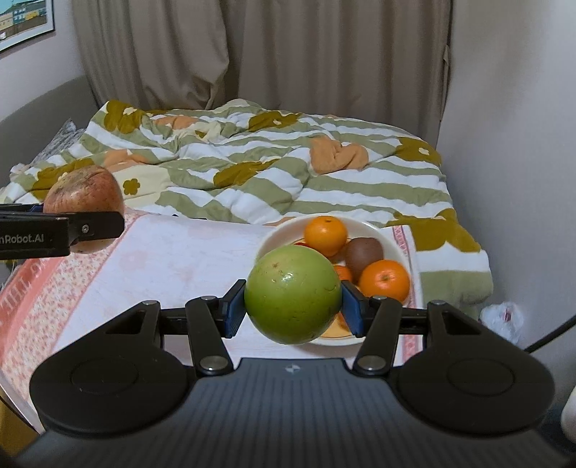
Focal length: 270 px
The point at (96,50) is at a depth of 106.9 cm.
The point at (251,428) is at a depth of 3.8 cm.
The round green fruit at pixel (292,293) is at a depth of 10.9 cm.
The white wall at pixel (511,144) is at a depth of 58.0 cm.
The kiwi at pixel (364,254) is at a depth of 32.4 cm.
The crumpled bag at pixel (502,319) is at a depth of 51.8 cm.
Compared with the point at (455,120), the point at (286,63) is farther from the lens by 25.0 cm.
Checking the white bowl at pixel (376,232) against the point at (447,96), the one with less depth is the white bowl at pixel (376,232).
